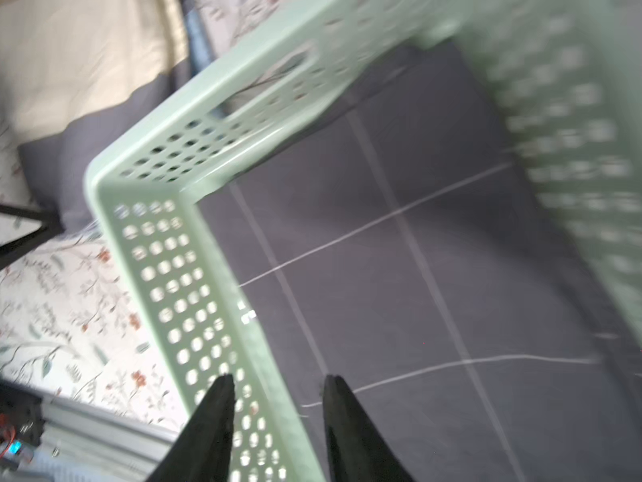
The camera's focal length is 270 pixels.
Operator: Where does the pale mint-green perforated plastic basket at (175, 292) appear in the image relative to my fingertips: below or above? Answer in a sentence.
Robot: The pale mint-green perforated plastic basket at (175, 292) appears above the fingertips in the image.
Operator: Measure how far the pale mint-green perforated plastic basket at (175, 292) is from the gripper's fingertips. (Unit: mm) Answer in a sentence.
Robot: Right now, the pale mint-green perforated plastic basket at (175, 292) is 135 millimeters from the gripper tips.
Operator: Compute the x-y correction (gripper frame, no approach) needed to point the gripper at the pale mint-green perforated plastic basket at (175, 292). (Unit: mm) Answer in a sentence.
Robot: The alignment correction needed for the pale mint-green perforated plastic basket at (175, 292) in gripper coordinates is 82 millimeters left and 37 millimeters down.
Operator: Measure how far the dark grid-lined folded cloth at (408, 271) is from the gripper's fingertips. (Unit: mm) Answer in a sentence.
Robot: Right now, the dark grid-lined folded cloth at (408, 271) is 105 millimeters from the gripper tips.
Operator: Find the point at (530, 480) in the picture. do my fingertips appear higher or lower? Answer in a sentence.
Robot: In the picture, the fingertips appear higher than the point at (530, 480).
